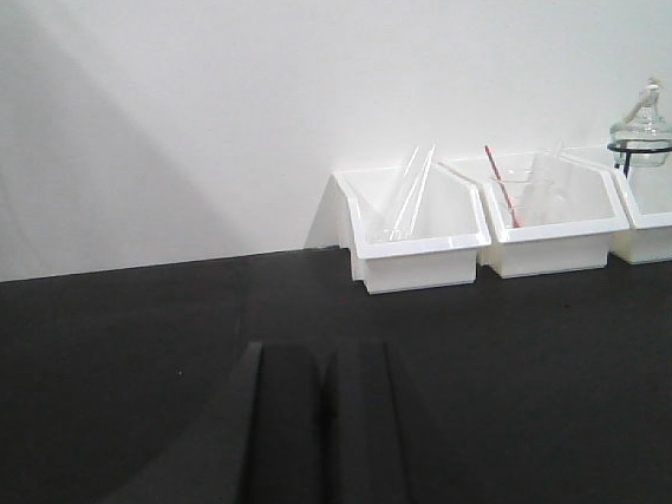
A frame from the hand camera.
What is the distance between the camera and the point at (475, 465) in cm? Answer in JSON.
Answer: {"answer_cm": 40.0}
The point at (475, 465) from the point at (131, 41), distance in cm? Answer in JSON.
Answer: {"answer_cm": 67.0}
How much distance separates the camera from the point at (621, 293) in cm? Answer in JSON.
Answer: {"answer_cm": 64.6}
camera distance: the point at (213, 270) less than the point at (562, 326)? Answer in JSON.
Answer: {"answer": false}
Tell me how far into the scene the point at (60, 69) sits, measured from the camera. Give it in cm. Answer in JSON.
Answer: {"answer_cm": 76.8}
